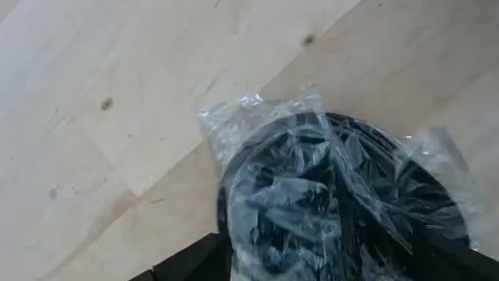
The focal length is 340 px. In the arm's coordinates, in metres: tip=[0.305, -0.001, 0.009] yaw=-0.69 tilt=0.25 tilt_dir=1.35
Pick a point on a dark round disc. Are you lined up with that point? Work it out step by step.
Dark round disc: pixel (339, 234)
Where the gripper would land: (320, 238)
Offset right in the picture: about 0.006 m
Offset up in the picture: about 0.001 m
Picture right, in the arm's axes = (cos(yaw), sin(yaw)) = (cos(-0.69), sin(-0.69)) = (0.771, -0.637)
Picture up, in the arm's axes = (-sin(yaw), cos(yaw)) = (0.637, 0.771)
Move = offset right * picture right + offset up * picture up = 0.006 * (0.771, -0.637) + 0.001 * (0.637, 0.771) = (0.005, -0.003) m
Goal = tip + move = (0.305, -0.001) + (0.005, -0.003) = (0.310, -0.004) m
Distance to move = sqrt(0.005^2 + (-0.003)^2) = 0.006 m
Lined up (within 0.02 m)? 0.006 < 0.02, so yes
